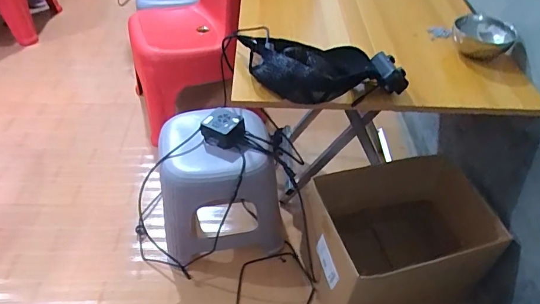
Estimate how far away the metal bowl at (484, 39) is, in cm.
85.4
